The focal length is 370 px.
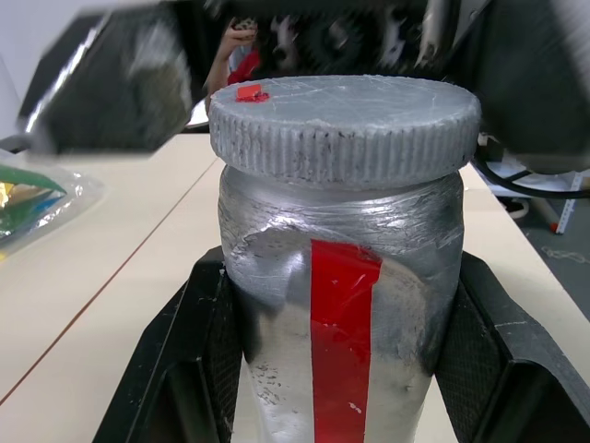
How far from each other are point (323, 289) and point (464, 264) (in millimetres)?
33

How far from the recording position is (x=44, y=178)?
0.376 meters

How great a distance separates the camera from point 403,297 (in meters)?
0.062

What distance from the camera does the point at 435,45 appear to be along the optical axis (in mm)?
84

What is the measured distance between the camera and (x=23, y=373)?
0.222 metres

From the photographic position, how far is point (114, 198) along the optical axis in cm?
42.7

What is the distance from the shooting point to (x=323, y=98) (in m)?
0.064

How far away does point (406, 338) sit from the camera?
0.066 metres

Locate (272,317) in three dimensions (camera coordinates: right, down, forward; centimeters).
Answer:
(-0.4, 1.8, 6.9)

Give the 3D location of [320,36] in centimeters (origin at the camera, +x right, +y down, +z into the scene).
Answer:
(0.6, -4.6, 9.0)

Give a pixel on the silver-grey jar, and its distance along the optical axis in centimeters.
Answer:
(342, 305), 6.2 centimeters

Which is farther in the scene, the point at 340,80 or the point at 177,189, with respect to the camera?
the point at 177,189

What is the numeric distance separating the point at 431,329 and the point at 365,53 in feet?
0.218

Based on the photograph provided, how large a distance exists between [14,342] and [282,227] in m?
0.272

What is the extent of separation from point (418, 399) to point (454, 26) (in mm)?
82

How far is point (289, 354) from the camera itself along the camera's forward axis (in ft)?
0.233

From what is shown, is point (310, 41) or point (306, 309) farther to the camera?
point (310, 41)

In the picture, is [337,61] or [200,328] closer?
[200,328]
